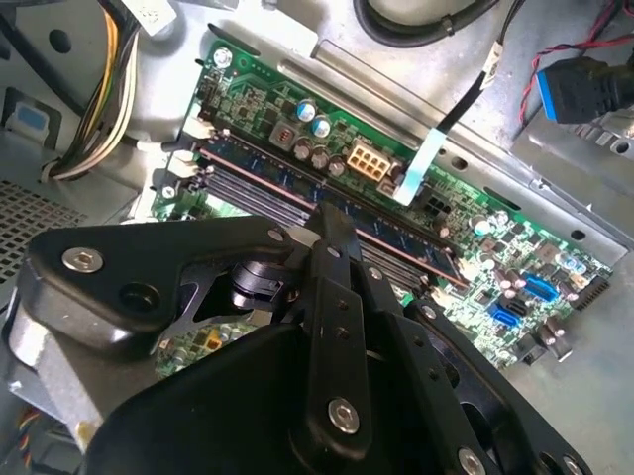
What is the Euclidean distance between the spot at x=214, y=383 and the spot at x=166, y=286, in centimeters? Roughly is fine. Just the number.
2
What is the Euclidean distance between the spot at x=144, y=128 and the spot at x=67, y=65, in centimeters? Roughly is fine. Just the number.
4
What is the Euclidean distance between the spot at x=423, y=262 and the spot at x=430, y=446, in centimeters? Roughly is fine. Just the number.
12
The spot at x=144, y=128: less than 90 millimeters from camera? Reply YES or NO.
NO
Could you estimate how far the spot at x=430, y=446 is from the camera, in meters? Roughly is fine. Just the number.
0.06
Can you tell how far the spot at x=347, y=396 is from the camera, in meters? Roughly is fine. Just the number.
0.07
